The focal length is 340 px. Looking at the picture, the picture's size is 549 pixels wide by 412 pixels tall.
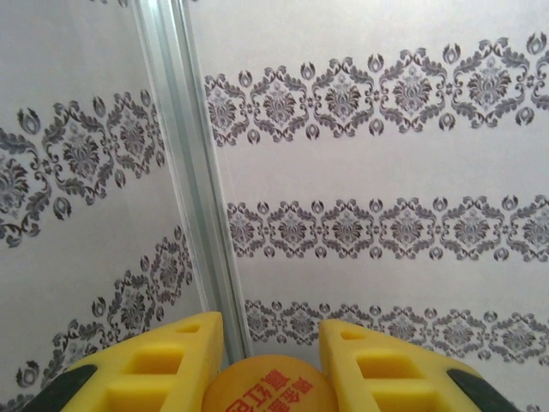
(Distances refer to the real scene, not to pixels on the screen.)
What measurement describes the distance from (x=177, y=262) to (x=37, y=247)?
0.162 m

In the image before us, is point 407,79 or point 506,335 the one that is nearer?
point 407,79

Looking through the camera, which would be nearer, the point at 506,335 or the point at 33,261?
the point at 33,261

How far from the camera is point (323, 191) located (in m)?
0.351

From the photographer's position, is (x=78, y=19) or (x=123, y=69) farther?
(x=123, y=69)

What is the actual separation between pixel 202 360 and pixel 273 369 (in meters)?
0.018

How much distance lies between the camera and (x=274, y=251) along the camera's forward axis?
39.4 centimetres

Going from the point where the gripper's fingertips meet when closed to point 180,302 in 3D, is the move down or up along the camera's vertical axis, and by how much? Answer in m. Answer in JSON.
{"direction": "down", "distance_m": 0.064}

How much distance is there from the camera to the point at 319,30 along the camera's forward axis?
0.292 m

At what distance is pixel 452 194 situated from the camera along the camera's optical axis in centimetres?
32.2

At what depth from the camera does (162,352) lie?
0.234ft

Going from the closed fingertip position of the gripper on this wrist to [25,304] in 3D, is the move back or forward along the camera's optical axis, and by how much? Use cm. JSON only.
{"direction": "forward", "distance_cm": 9.8}

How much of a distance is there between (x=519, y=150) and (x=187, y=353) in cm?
33.5

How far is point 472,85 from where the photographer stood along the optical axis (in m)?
0.282

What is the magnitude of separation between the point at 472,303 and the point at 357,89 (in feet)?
0.851

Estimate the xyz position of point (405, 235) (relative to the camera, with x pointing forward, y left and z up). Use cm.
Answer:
(34.9, -14.2, -2.8)

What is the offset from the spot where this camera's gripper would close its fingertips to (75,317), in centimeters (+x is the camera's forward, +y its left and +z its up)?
(13.2, 13.1, -3.9)

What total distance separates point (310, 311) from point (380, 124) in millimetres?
236

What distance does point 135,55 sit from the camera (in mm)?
285

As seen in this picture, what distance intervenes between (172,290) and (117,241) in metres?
0.097

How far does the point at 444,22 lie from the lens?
0.269 m

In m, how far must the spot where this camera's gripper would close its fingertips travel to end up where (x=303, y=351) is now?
0.389

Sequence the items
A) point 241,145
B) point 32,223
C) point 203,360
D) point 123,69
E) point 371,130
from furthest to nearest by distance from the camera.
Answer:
point 241,145, point 371,130, point 123,69, point 32,223, point 203,360

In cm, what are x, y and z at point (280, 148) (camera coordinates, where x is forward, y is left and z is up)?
(34.2, -1.2, 6.1)

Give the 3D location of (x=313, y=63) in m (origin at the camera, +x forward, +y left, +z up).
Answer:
(0.304, -0.040, 0.131)

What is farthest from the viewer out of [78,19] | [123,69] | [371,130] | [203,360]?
[371,130]

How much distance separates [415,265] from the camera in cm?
36.0
